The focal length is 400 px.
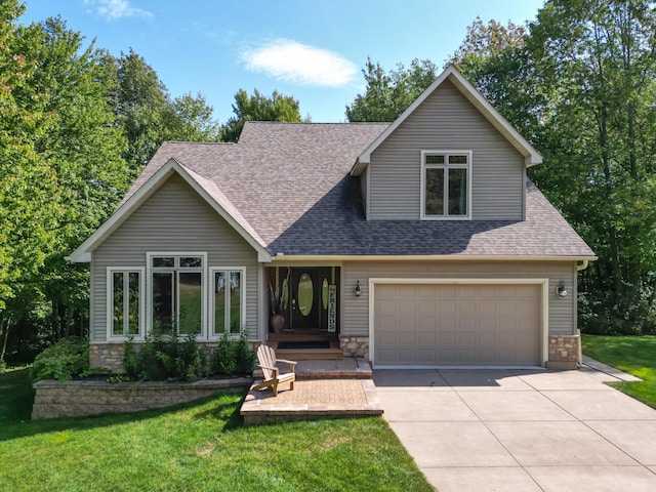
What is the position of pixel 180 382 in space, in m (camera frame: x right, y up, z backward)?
(-3.22, -3.00, -8.87)

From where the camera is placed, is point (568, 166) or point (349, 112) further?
point (349, 112)

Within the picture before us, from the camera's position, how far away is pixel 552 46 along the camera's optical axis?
18.4 metres

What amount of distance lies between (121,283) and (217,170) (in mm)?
5207

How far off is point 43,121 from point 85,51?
20.5ft

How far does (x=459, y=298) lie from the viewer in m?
10.7

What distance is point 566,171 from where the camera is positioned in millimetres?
17156

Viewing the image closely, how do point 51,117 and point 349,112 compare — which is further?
point 349,112

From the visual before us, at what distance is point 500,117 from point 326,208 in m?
5.28

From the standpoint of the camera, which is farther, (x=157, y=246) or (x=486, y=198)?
(x=486, y=198)

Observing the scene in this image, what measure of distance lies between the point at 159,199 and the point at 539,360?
1043 cm

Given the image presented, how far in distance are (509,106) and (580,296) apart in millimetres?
9764

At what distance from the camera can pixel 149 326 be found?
368 inches

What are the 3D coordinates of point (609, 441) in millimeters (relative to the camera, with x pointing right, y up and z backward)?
(4557, -3162, -6551)

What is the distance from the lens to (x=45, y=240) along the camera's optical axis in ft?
36.2

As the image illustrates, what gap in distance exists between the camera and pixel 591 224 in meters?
17.8

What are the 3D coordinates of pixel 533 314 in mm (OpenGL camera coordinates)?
(5434, -1802, -10695)

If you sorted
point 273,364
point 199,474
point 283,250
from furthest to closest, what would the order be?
point 283,250 → point 273,364 → point 199,474

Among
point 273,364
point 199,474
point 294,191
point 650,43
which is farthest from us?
point 650,43

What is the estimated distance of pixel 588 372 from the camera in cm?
1033

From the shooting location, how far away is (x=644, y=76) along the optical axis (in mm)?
16641

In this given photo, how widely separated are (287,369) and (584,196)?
49.8ft

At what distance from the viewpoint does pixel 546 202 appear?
482 inches
